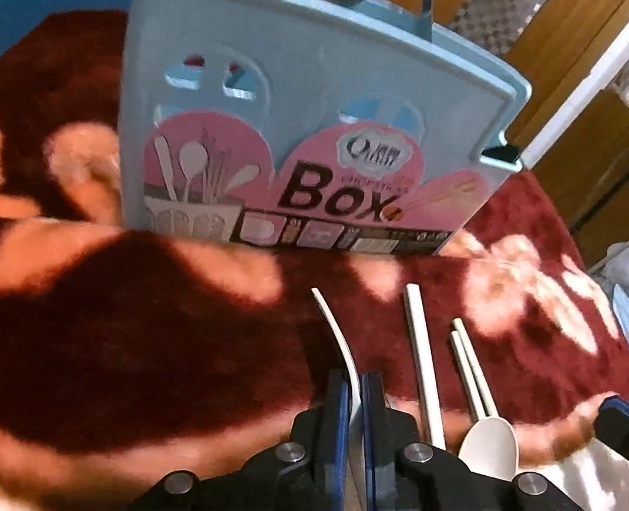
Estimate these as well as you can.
Can you estimate how far the spoon at 488,443 is from the spot at 520,131? Tell me briefly.
About 1487 mm apart.
Between the spot at 335,500 and the blue utensil box at 308,119, what's the distance? Tell me briefly.
Around 113 mm, point to point.
What's the distance to the spoon at 488,443 from the camera position? Tell me briefly.
Depth: 124 mm.
In this photo, does the blue utensil box at 308,119 lie less than 54 mm from the point the shot was taken from?
no
How far off is the spot at 461,500 from whoever took this picture? Tell me briefly.
Somewhere near 55 mm.
The spot at 597,466 is how far from the camera? Tell me briefly.
Depth: 141 mm.
how far apart the spot at 151,356 and the spot at 461,500
Tell me briefly.
The distance is about 107 mm.
